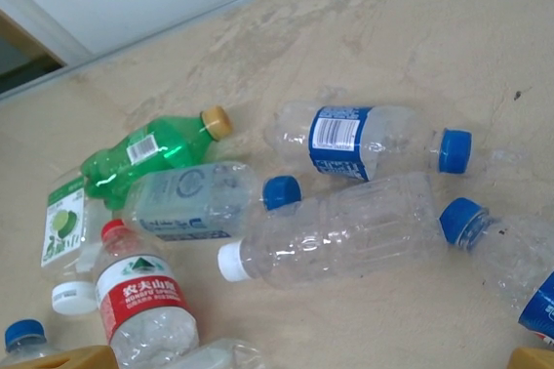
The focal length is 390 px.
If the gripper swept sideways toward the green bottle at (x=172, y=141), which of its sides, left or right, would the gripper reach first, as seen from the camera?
right
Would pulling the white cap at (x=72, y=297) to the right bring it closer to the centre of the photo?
yes
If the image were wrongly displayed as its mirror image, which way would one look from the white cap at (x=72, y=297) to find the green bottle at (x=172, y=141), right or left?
left
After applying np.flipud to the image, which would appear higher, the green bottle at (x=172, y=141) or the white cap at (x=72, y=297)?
the white cap
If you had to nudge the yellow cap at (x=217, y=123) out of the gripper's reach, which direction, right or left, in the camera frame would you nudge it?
left
